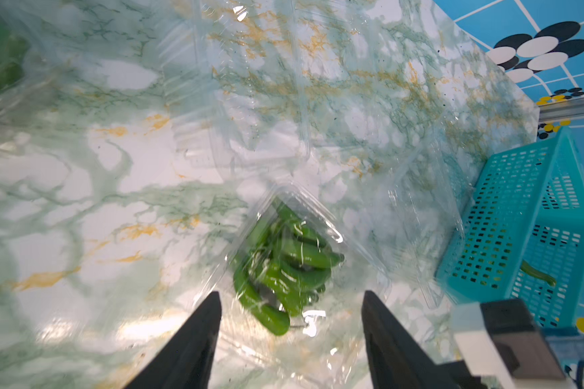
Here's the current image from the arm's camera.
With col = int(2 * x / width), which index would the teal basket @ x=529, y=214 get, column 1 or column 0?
column 1
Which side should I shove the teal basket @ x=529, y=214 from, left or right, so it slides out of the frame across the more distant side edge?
right
